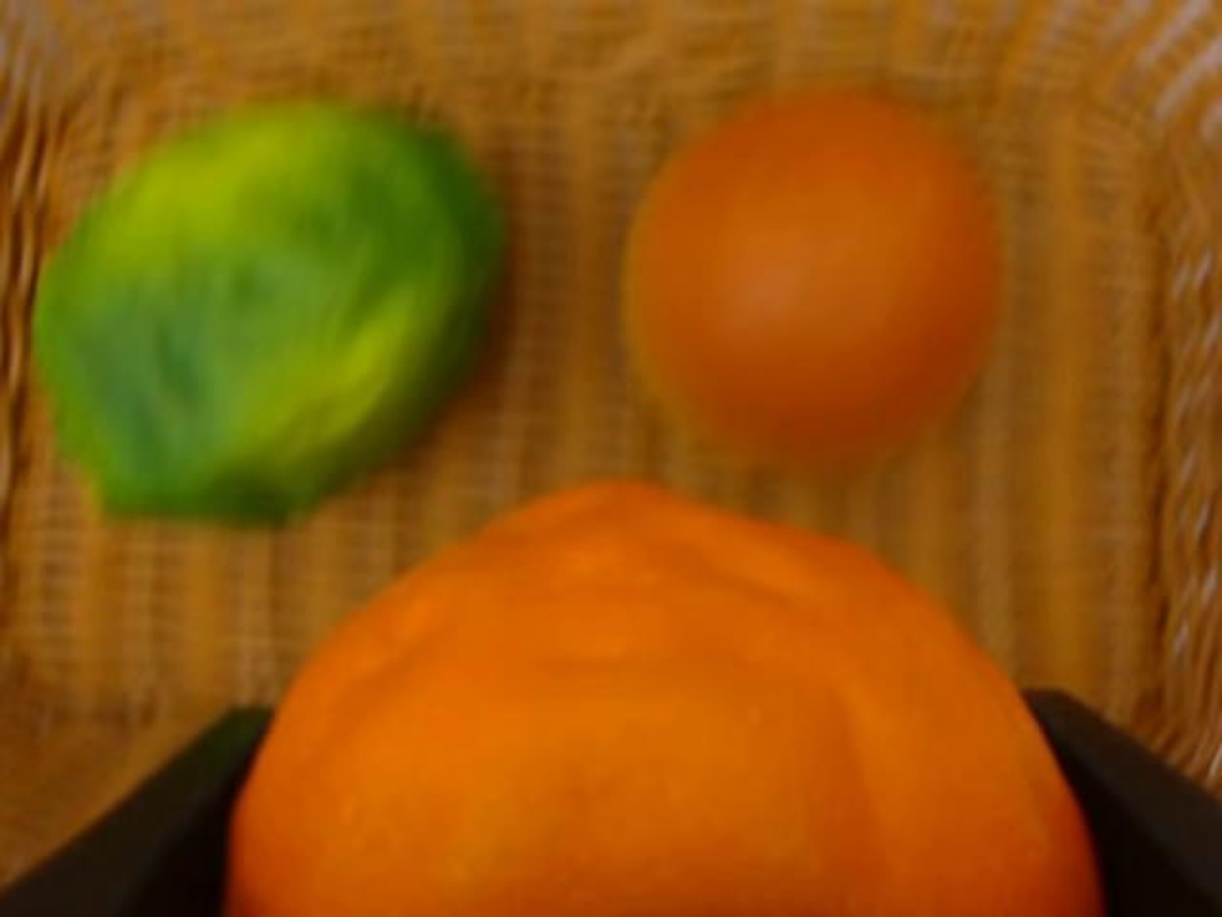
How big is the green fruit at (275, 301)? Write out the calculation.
True size ≈ 8.2 cm
Opposite edges: (70, 457), (465, 157)
Apparent size = √((465 − 70)² + (457 − 157)²) = 496 px
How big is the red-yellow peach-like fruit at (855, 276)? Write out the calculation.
True size ≈ 6.3 cm
Opposite edges: (625, 276), (999, 276)
Apparent size = 999 − 625 = 374 px
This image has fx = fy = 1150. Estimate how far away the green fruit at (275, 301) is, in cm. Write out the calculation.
Depth = focal length × true size / apparent size = 1150 × 8.2 / 496 = 19.0 cm
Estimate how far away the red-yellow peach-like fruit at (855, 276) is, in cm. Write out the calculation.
Depth = focal length × true size / apparent size = 1150 × 6.3 / 374 = 19.4 cm
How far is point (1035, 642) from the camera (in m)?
0.230
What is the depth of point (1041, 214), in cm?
23.7
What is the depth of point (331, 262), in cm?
17.6
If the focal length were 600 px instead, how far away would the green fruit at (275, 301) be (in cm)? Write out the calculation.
Depth = focal length × true size / apparent size = 600 × 8.2 / 496 = 9.9 cm
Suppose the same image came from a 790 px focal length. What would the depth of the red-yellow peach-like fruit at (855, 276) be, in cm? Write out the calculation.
Depth = focal length × true size / apparent size = 790 × 6.3 / 374 = 13.3 cm
